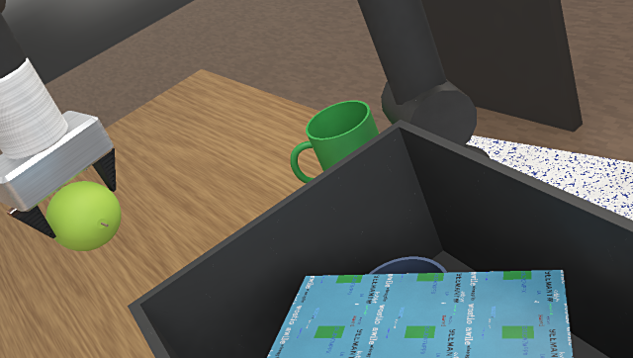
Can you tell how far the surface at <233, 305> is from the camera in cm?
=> about 60.2 cm
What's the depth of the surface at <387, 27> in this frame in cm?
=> about 64.7 cm
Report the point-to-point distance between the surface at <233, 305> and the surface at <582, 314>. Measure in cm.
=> about 30.2 cm
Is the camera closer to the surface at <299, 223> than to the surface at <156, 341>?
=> no
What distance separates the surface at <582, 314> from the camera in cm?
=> about 53.7 cm
